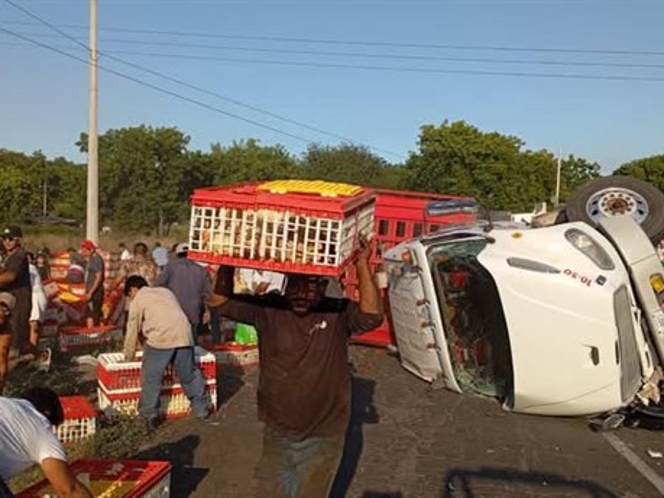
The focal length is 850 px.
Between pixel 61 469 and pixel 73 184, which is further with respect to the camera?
pixel 73 184

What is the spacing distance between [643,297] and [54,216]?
58.3 m

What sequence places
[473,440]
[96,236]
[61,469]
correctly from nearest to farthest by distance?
[61,469]
[473,440]
[96,236]

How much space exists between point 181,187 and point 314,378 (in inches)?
1834

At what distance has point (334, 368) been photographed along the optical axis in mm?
4703

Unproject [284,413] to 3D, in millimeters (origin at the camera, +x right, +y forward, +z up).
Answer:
(-260, 4634, -893)

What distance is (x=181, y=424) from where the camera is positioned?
8.59m

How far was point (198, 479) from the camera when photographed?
6798mm

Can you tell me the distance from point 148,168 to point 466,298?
1545 inches

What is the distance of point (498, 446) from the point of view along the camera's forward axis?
830 centimetres

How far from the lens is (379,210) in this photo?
1564 centimetres

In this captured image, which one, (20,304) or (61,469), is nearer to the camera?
(61,469)

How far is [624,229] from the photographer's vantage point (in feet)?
29.6

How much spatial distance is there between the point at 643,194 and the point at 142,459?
649cm

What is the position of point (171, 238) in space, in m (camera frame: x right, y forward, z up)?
(-8.12, 43.13, 0.55)

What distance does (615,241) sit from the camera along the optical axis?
885 centimetres

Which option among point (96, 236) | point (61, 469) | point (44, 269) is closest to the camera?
point (61, 469)

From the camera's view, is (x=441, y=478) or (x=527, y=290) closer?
(x=441, y=478)

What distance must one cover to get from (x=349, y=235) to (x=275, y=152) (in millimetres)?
59365

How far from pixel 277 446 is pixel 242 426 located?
4045 millimetres

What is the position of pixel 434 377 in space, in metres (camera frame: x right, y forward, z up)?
(1.19, 9.87, -1.48)

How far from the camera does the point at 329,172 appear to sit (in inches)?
2154

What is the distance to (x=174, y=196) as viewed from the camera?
4835 cm
